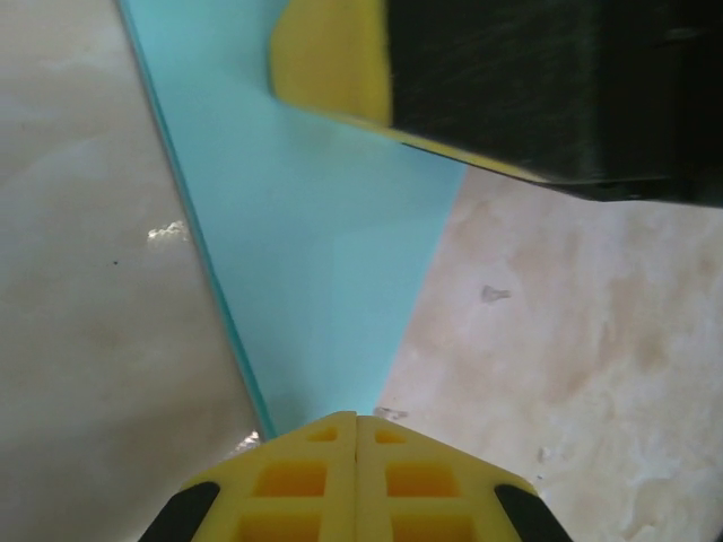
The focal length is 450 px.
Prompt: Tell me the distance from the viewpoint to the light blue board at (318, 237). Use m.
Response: 0.111

